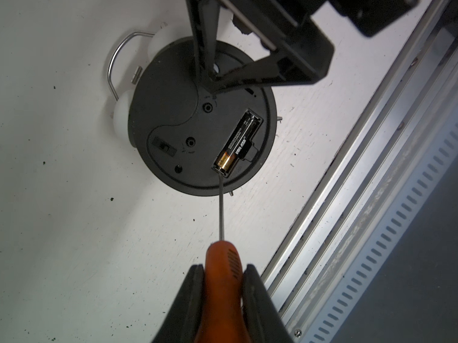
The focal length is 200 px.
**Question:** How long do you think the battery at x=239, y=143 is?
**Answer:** 2.2 in

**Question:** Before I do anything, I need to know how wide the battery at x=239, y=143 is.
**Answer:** 0.7 in

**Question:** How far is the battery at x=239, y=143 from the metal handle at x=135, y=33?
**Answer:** 5.6 in

